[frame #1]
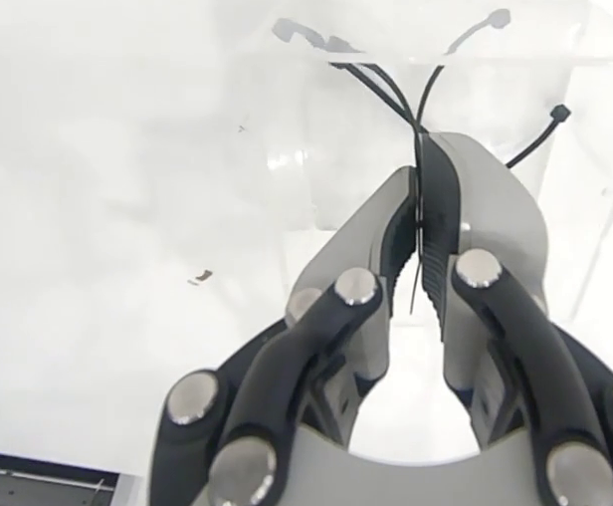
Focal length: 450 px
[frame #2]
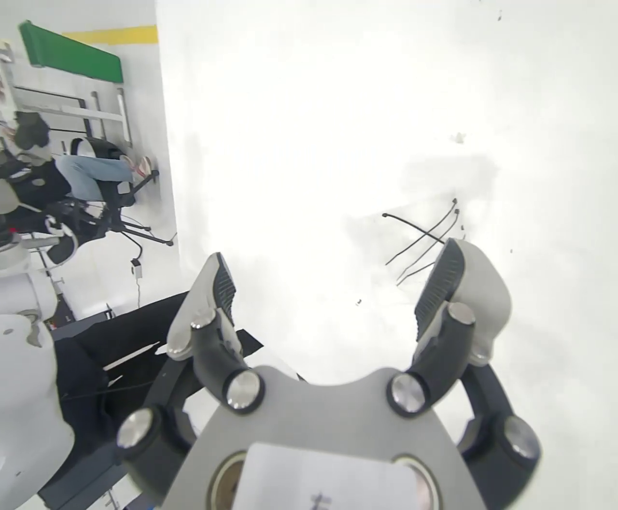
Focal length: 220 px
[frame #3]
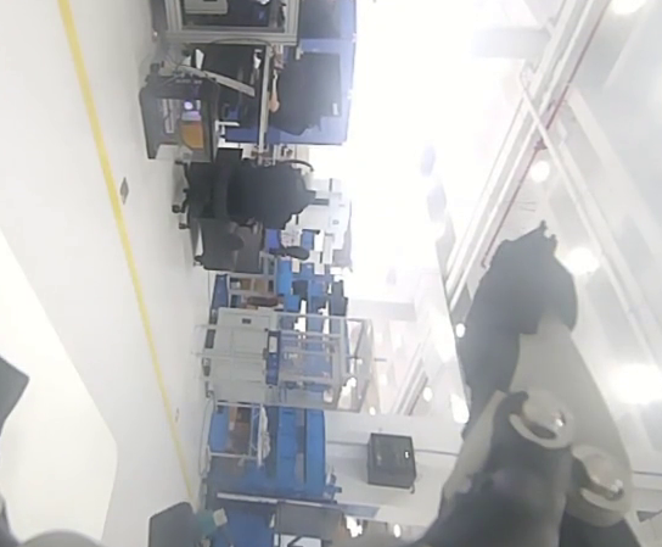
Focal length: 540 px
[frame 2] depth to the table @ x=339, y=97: 9.1 inches
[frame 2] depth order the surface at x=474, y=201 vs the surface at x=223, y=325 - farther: The surface at x=474, y=201
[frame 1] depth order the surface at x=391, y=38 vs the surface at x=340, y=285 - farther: The surface at x=391, y=38
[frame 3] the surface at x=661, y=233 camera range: 233.5 inches
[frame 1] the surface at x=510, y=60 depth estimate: 4.6 inches
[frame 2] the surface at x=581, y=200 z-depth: 6.1 inches
